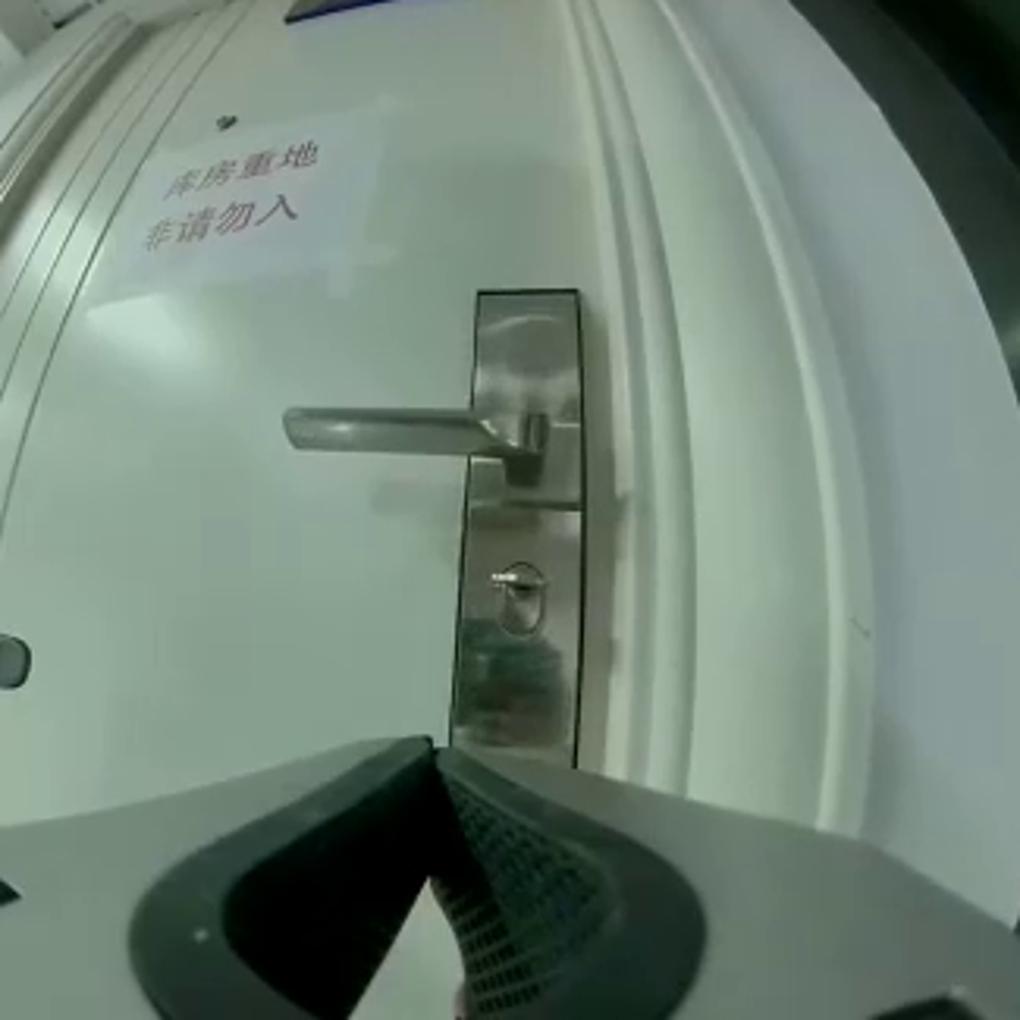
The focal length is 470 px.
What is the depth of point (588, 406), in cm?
27.7
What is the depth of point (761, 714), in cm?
18.2
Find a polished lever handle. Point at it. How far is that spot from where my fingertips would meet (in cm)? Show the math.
Where the fingertips would meet: pixel (422, 732), depth ≈ 10.7 cm
Polished lever handle: pixel (393, 431), depth ≈ 22.3 cm
Ahead = object depth − fingertip depth = 22.3 − 10.7 = 11.6 cm
Right of the fingertips ≈ -2.1 cm
Down from the fingertips ≈ -9.1 cm
Total distance = √(ahead² + right² + down²) = √(11.6² + (-2.1)² + (-9.1)²) = 14.9 cm
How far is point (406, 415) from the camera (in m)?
0.220
